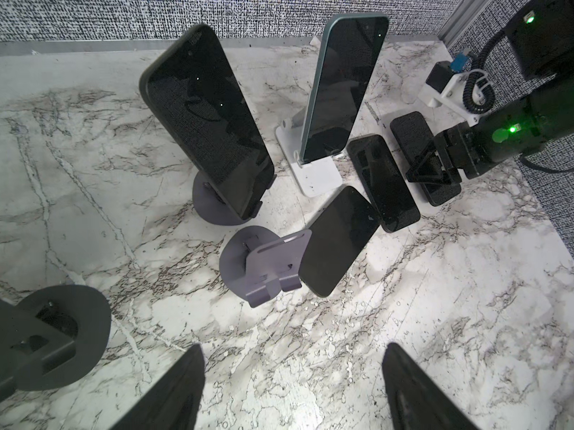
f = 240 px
1. Compute the depth of the upright phone at x=206, y=123 in camera coordinates. Use centimeters. Roughly is fine.
19 centimetres.
2. What's the camera's distance to the white stand at x=319, y=178? Use centimeters. Roughly is fine.
34 centimetres.
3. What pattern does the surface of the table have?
It has a marble pattern with grey and brownish veins on a pale background.
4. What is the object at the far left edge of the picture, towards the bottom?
A dark grey stand with a round base
5. Which lies at the greater depth: the loose phone at x=337, y=242 or the empty purple stand at x=262, y=260?
The loose phone.
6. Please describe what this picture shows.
Several phones and phone stands are arranged on a pale tabletop, with a black robotic arm reaching in from the right and dark gripper fingers visible at the bottom edge.
